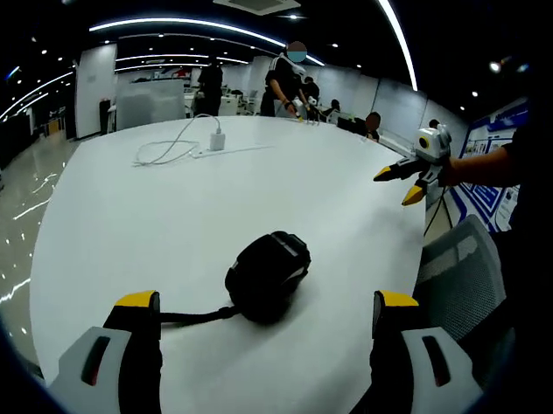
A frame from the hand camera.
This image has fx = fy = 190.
Prompt: Estimate depth: the spot at x=157, y=183. Report lengths in m. Format: JSON
Response: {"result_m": 0.334}

Prompt: Estimate depth: the spot at x=369, y=317. Report lengths in m. Format: JSON
Response: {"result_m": 0.187}

Prompt: Estimate depth: the spot at x=131, y=267. Report lengths in m. Format: JSON
Response: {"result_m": 0.175}

Prompt: Estimate depth: the spot at x=399, y=292. Report lengths in m. Format: JSON
Response: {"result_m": 0.224}

Prompt: Estimate depth: the spot at x=244, y=246. Report lengths in m. Format: JSON
Response: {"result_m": 0.254}

